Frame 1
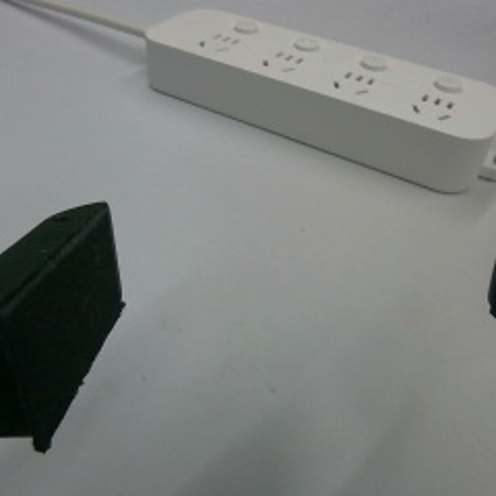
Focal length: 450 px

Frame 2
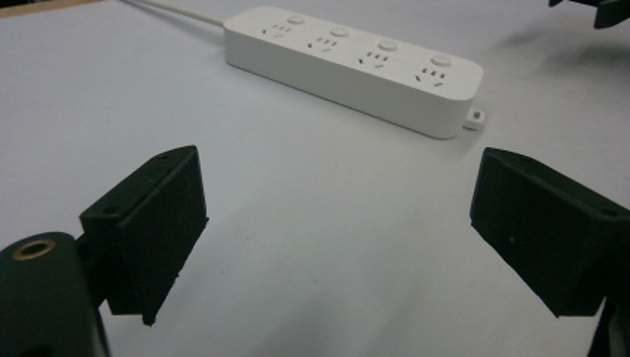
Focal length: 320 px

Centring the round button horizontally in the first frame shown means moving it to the left.
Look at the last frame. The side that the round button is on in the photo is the right.
